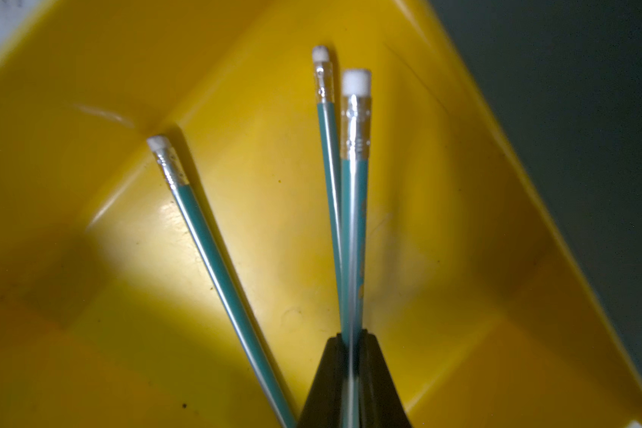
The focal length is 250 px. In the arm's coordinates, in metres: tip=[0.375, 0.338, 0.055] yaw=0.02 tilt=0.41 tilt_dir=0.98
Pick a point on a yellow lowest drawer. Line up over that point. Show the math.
Yellow lowest drawer: at (115, 352)
Going straight down, the gripper lands at: (349, 349)
Error right in the image ≈ -0.096 m
Error up in the image ≈ -0.013 m
Image right, in the arm's axes = (cos(yaw), sin(yaw)) = (cos(0.02), sin(0.02)) = (1.000, 0.020)
Image up, in the arm's axes = (-sin(yaw), cos(yaw)) = (-0.020, 1.000)
Move = error right · image right + error up · image up = -0.096 · (1.000, 0.020) + (-0.013) · (-0.020, 1.000) = (-0.096, -0.015) m
Goal = tip + move = (0.375, 0.338) + (-0.096, -0.015) = (0.279, 0.323) m
Distance to move = √((-0.096)² + (-0.015)²) = 0.097 m
Already lined up (within 0.02 m)? 0.097 ≥ 0.02, so no
